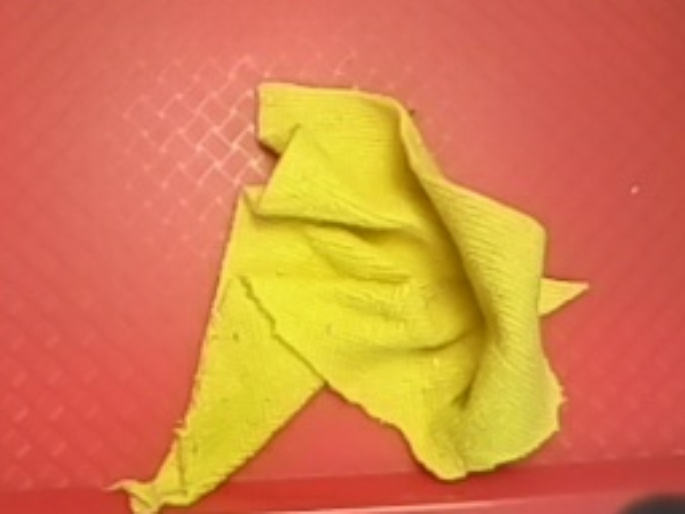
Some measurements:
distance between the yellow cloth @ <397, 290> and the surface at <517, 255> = 4 cm.
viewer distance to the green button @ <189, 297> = Can't see any green button.
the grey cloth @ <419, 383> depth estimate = No grey cloth in this image.
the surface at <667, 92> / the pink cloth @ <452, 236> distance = Not visible.
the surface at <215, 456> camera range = 27 cm.
